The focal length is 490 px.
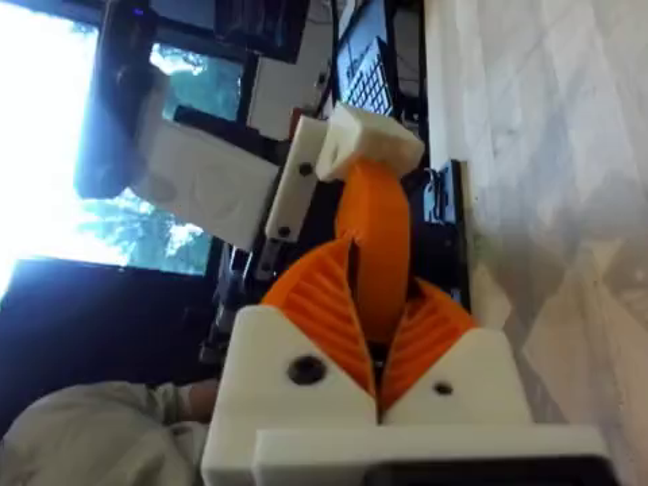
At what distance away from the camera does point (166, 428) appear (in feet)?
3.475

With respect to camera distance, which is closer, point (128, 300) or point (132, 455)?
point (132, 455)

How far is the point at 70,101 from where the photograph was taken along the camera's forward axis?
252.6 cm

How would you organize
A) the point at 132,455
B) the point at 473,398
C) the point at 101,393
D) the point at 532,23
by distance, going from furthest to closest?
the point at 101,393
the point at 132,455
the point at 532,23
the point at 473,398

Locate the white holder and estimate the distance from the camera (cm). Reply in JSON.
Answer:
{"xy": [365, 138], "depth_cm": 21.1}

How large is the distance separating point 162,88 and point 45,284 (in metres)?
1.541

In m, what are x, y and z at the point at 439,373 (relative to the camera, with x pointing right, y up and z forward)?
(0.035, -0.040, 0.149)

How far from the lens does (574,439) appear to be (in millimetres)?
104

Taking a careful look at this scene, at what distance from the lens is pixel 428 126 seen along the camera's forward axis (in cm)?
60.5

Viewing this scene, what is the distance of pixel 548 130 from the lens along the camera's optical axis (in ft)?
1.147

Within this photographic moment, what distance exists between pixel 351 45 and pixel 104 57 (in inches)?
25.87

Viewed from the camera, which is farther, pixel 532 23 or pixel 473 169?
pixel 473 169

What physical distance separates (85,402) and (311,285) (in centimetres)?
110.7

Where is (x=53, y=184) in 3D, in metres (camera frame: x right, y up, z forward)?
(-1.218, 0.268, 2.360)

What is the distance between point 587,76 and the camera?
31.6 centimetres

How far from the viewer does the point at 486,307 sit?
1.291ft

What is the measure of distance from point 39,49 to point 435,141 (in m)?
2.666

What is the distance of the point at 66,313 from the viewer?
1.621 meters
